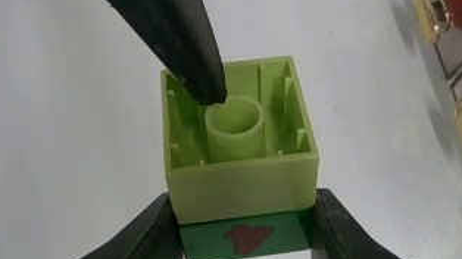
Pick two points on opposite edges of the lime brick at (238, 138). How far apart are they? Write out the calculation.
Real size ≈ 3.7 cm
Opposite edges: (229, 63), (248, 215)
Size in pixels = √((248 - 229)² + (215 - 63)²) = 153 px
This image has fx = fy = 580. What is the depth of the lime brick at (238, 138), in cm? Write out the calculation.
Depth = focal length × real size / size in pixels = 580 × 3.7 / 153 = 14.0 cm
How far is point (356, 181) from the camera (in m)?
0.405
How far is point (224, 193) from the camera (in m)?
0.132
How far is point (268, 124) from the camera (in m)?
0.145
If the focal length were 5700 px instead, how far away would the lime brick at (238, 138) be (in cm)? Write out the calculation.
Depth = focal length × real size / size in pixels = 5700 × 3.7 / 153 = 137.8 cm
